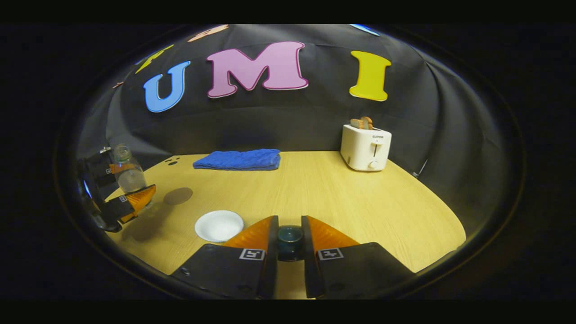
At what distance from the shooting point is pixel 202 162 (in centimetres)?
50.1

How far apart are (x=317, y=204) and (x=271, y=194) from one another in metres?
0.115

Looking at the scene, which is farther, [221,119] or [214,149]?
[214,149]

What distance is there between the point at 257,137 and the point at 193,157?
35.4 centimetres

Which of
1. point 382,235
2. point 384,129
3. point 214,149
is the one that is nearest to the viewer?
point 382,235

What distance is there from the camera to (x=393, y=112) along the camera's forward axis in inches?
18.55

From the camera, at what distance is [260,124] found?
0.544m

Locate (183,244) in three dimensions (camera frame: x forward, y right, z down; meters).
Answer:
(0.171, -0.192, 0.163)

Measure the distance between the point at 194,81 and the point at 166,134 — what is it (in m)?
0.363

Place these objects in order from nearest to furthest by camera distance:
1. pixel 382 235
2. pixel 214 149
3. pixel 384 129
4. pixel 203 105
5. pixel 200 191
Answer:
pixel 382 235 < pixel 200 191 < pixel 203 105 < pixel 384 129 < pixel 214 149

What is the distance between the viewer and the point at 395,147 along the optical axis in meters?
0.566

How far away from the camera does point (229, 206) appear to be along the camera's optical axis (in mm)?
296

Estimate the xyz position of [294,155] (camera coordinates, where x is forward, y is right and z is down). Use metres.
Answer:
(0.596, 0.022, -0.048)

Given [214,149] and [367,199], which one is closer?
[367,199]

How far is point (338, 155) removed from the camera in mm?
580

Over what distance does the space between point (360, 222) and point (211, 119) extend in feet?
2.100

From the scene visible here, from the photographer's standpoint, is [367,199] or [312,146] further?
[312,146]

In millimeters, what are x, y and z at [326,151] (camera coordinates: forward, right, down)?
(633, 170, -71)

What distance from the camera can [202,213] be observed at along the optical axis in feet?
0.860

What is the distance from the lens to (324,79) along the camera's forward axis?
420mm

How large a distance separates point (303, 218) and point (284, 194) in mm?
206

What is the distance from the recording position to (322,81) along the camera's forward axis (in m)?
0.426

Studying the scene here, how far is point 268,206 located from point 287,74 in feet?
1.558
